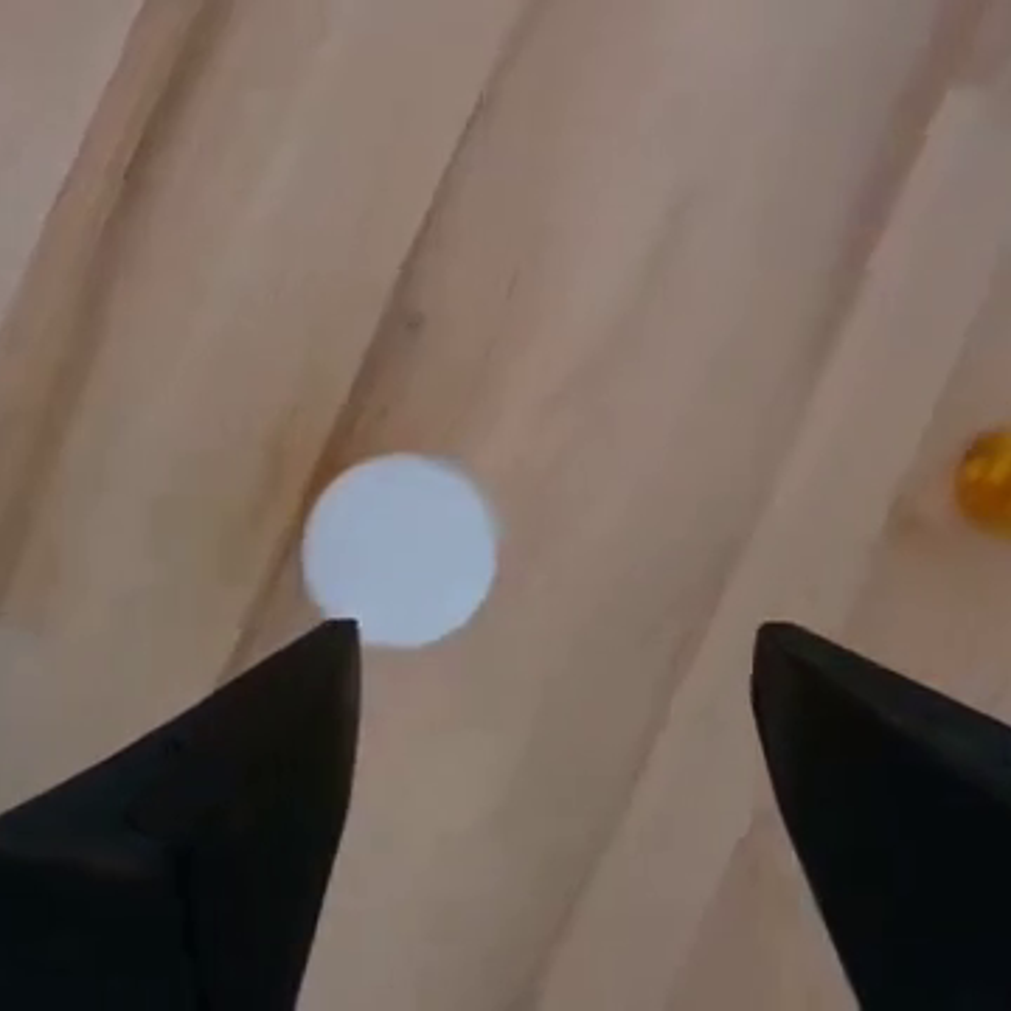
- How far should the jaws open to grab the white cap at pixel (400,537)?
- I'd say 4.4 centimeters.
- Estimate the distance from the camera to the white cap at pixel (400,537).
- It's roughly 20.8 centimeters from the lens.
